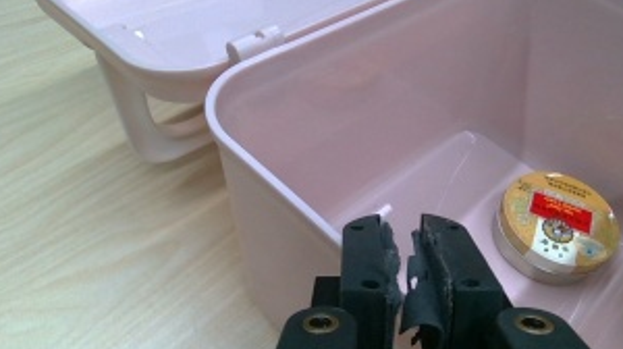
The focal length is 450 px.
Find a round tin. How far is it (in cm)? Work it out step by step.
Position in the image: (555, 227)
Opposite edges: (500, 202), (610, 256)
Apparent span = √((610 − 500)² + (256 − 202)²) = 123 px
True span ≈ 6.8 cm
Distance from the camera = focal length × true span / apparent span = 450 × 6.8 / 123 = 24.9 cm
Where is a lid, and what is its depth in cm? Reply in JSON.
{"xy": [167, 25], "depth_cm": 23.6}
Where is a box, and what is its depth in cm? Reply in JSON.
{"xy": [480, 82], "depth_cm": 29.1}
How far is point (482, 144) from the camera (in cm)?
32.7
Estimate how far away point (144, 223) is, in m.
0.26
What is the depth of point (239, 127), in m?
0.17
